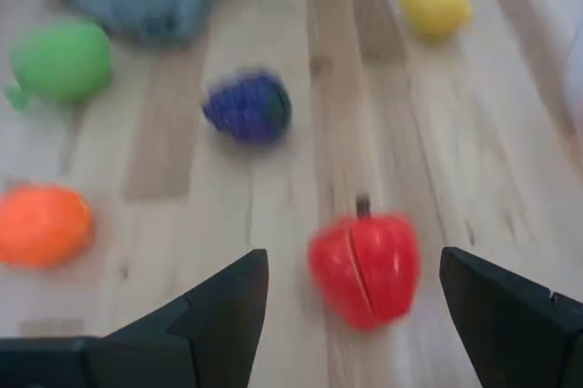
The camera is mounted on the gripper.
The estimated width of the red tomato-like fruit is 5.3 centimeters.
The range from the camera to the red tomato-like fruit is 16.5 centimeters.
